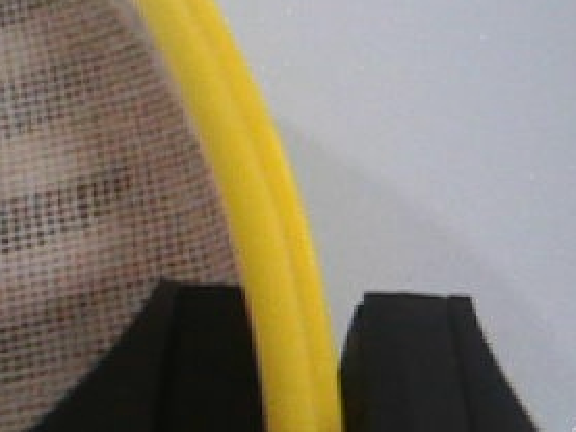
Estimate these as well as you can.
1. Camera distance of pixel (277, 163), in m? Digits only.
0.101
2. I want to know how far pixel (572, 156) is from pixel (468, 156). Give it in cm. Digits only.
2.5
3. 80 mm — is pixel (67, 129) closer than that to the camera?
Nope.
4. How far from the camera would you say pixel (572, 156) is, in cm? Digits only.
23.9
